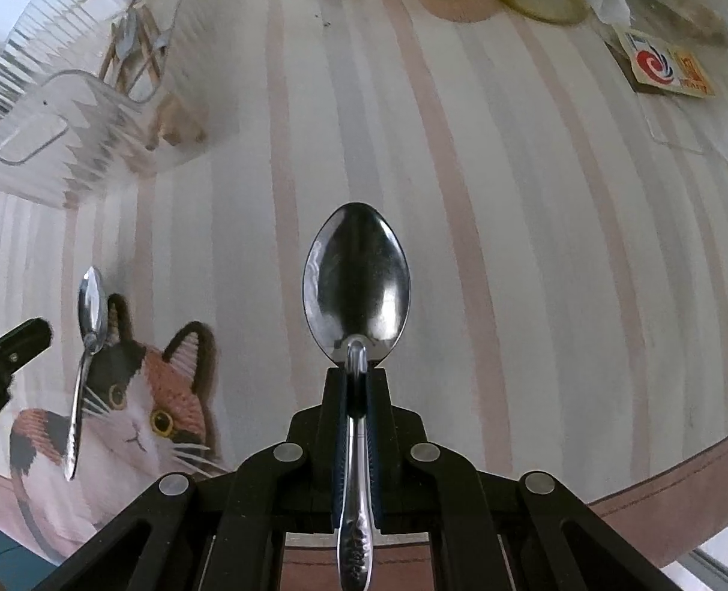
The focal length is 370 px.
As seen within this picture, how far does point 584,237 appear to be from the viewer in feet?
0.517

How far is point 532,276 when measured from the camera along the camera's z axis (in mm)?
160

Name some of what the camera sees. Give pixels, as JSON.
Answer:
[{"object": "packet", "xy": [669, 69]}]

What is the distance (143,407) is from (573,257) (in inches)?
9.57

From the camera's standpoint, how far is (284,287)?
17.6 centimetres

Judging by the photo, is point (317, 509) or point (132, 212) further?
point (132, 212)

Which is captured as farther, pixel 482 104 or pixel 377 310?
pixel 482 104

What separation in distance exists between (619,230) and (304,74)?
0.195m

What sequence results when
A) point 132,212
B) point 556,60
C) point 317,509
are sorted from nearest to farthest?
point 317,509, point 556,60, point 132,212

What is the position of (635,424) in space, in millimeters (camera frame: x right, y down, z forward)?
(139, 67, 143)

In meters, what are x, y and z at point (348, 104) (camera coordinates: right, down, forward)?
(-0.008, -0.104, 0.182)

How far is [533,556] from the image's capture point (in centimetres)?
5.0

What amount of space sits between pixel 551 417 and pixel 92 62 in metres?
0.454

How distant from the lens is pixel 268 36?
0.197m

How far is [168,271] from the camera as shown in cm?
18.7

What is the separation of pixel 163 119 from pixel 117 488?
0.227m

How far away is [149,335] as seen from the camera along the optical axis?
0.605 feet

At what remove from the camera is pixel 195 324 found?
18.1 cm
